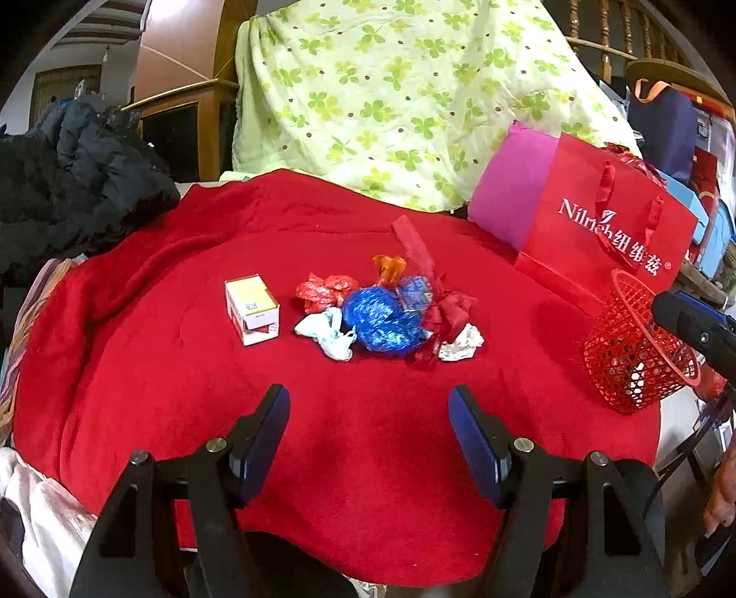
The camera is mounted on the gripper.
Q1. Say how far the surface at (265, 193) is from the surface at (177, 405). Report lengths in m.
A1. 0.554 m

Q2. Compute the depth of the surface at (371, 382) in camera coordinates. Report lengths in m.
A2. 0.301 m

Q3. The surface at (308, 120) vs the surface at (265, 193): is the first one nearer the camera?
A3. no

